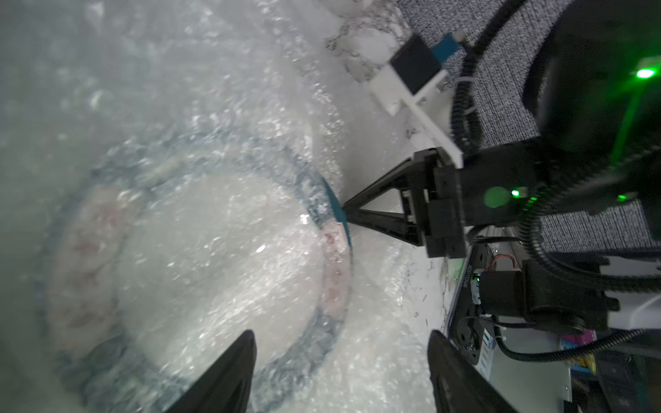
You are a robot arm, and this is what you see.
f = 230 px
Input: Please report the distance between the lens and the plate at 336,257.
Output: I'd say 0.21 m.
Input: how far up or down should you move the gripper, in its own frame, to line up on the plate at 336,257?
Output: The gripper should go 0.04 m down.
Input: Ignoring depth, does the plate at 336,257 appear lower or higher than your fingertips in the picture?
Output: The plate at 336,257 is higher in the picture.
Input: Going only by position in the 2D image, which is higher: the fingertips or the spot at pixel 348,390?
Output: The fingertips are higher in the 2D image.
